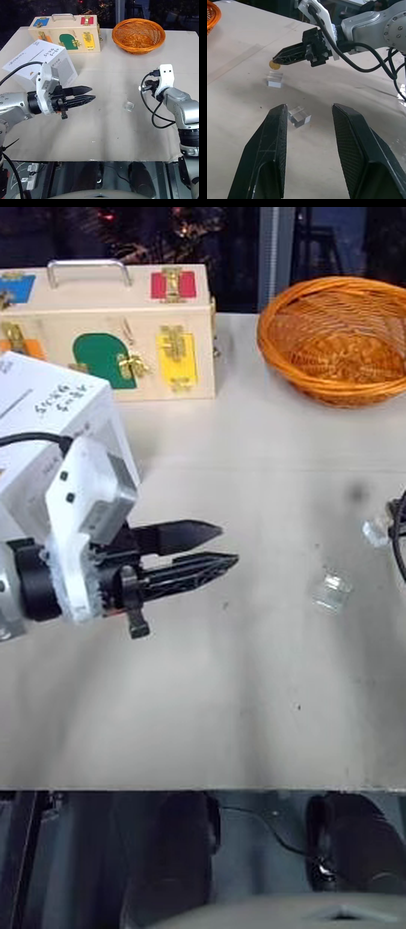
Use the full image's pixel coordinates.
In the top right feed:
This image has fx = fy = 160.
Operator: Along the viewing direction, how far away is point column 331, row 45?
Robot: 23.9cm
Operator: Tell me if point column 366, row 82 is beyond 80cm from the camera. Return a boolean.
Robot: False
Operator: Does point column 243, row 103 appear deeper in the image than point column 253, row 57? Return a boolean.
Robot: False
